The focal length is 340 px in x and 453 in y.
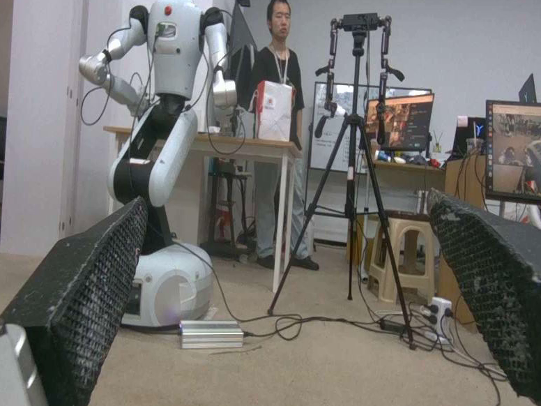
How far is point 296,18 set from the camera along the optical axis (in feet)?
12.911

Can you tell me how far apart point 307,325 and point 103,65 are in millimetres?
1214

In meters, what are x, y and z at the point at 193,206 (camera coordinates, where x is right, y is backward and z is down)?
(-0.536, -2.350, 0.020)

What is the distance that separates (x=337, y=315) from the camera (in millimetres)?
1649

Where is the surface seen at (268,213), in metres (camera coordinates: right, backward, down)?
(-0.017, -2.432, 0.054)

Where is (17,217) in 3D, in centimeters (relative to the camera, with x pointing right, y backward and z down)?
(-160.2, -208.4, 7.2)

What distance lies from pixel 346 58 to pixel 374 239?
2066mm

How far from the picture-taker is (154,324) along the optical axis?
122.8cm

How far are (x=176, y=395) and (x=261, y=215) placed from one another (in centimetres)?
162.7

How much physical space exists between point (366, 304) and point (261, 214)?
974 mm

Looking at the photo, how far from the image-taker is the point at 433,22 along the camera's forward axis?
3714mm

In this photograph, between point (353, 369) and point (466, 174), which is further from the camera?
point (466, 174)

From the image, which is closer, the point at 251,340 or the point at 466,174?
the point at 251,340

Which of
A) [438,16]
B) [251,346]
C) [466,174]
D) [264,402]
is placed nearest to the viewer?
[264,402]

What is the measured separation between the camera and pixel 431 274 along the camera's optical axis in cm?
196.3

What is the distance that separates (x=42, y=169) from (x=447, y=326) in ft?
7.777

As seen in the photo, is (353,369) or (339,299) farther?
(339,299)

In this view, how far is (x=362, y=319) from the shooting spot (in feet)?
5.359

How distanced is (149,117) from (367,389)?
1.131 metres

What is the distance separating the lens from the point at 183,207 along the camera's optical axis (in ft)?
7.721

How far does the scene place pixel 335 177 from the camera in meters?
3.279

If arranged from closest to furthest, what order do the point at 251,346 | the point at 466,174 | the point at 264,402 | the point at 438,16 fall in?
the point at 264,402 < the point at 251,346 < the point at 466,174 < the point at 438,16

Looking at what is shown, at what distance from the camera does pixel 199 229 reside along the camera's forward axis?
2.416 m
